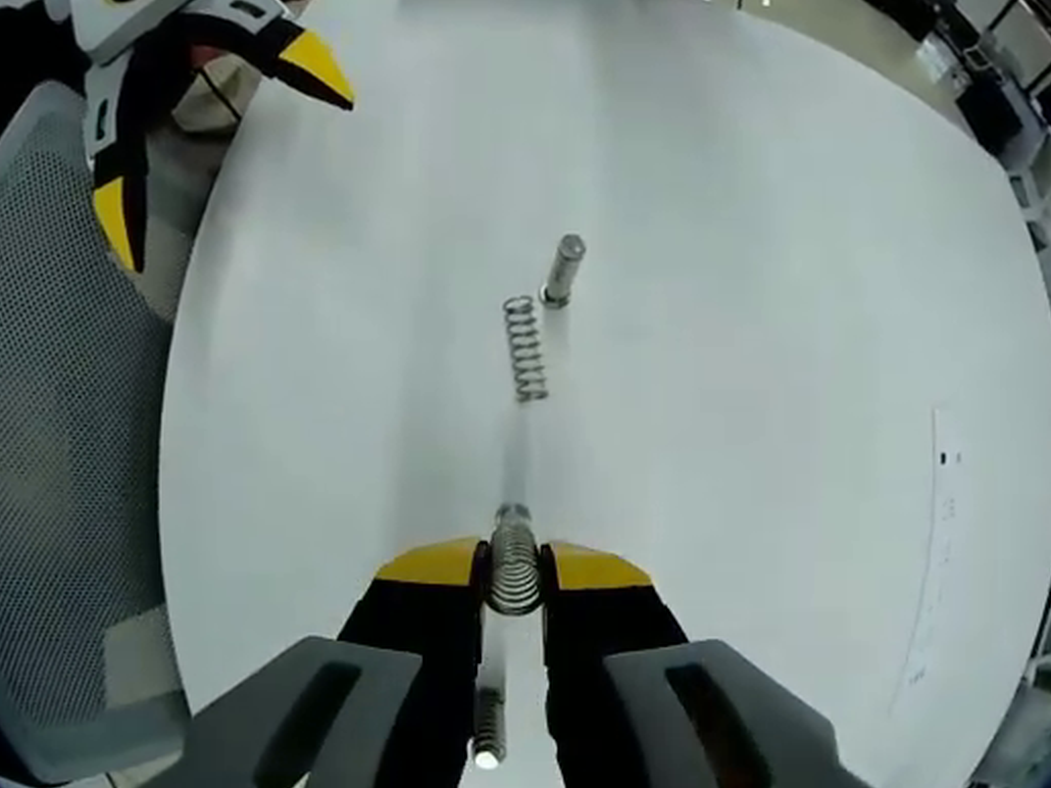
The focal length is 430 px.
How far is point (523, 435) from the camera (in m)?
0.214
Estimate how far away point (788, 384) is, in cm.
22.3
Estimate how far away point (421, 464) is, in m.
0.210
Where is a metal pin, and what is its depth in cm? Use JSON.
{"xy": [572, 250], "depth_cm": 17.5}
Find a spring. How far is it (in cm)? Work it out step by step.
Position in the image: (521, 325)
Edges: (517, 296), (533, 399)
Apparent size = √((533 - 517)² + (399 - 296)²) = 104 px
True size ≈ 5.5 cm
Distance from the camera = focal length · true size / apparent size = 430 · 5.5 / 104 = 22.7 cm
